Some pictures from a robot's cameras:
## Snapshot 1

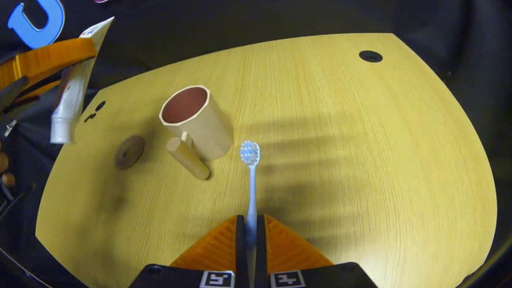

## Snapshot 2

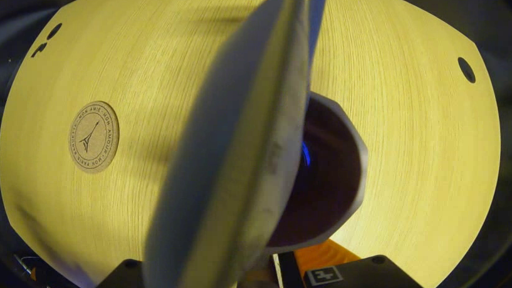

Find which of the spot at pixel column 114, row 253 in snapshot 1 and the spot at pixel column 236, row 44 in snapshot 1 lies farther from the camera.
The spot at pixel column 236, row 44 in snapshot 1
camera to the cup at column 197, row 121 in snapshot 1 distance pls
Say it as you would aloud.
Twenty-four centimetres
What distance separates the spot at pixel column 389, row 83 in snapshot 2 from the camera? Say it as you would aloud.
Eighteen centimetres
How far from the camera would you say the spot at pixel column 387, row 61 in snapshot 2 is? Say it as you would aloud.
Nineteen centimetres
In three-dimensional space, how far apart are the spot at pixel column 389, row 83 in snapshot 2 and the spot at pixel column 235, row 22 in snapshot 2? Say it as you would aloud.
Twenty centimetres
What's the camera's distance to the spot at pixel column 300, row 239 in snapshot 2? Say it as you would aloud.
Eight centimetres
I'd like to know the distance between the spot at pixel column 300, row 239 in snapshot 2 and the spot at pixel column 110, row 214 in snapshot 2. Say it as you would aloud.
Twenty-one centimetres
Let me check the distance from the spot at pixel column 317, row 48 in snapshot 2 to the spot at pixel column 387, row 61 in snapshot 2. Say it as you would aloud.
Nine centimetres
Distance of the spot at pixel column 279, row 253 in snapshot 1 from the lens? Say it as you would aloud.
Nine centimetres
